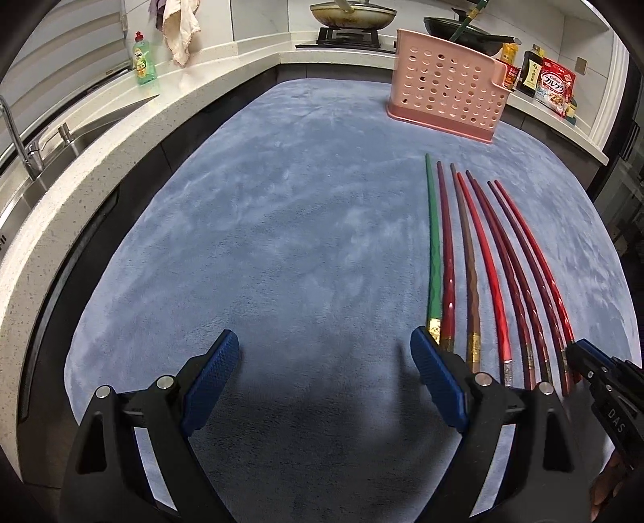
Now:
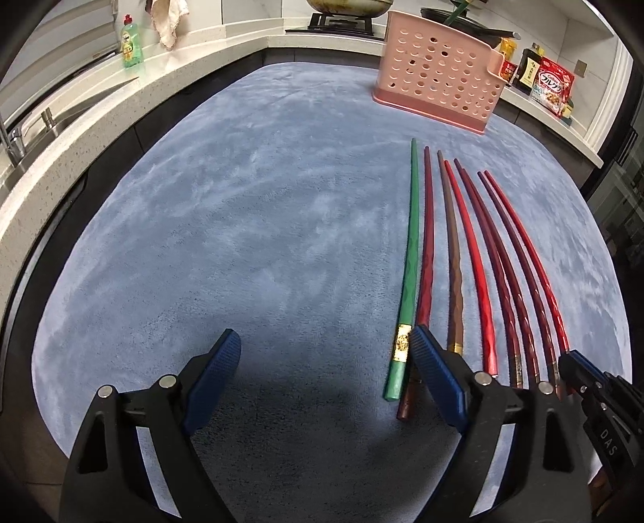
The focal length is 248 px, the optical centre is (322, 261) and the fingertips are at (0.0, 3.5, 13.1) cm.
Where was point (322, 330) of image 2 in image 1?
[362, 325]
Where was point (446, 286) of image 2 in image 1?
[464, 285]
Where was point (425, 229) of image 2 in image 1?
[444, 236]
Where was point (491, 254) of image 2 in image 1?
[502, 256]
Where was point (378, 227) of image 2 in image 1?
[403, 236]
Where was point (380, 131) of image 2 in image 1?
[398, 147]
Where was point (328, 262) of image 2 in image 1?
[363, 267]
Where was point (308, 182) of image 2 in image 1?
[339, 198]
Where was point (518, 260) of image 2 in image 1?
[526, 260]
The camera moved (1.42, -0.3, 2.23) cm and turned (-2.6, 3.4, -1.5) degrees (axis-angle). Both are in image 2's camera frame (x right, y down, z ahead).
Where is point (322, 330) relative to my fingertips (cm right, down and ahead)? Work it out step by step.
In image 1: (362, 325)
Lens distortion: too large to triangulate
Estimated depth ≈ 12.0 cm
Right of the camera ≈ 0.0 cm
Down from the camera ≈ 3.5 cm
From the fingertips = (right, down, depth) - fingertips = (0.0, 3.5, 12.0) - (0.0, 3.5, 13.1) = (0.0, 0.0, -1.1) cm
If I closed now, would that point be between the fingertips? yes
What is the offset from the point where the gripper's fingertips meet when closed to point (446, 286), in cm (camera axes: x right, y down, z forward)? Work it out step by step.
In image 1: (464, 285)
Lens distortion: too large to triangulate
Estimated depth ≈ 13.9 cm
Right of the camera ≈ 7.7 cm
Down from the camera ≈ 1.6 cm
From the fingertips = (right, down, depth) - fingertips = (7.7, 1.6, 13.9) - (0.0, 3.5, 13.1) = (7.7, -1.9, 0.8) cm
If I closed now, would that point be between the fingertips? no
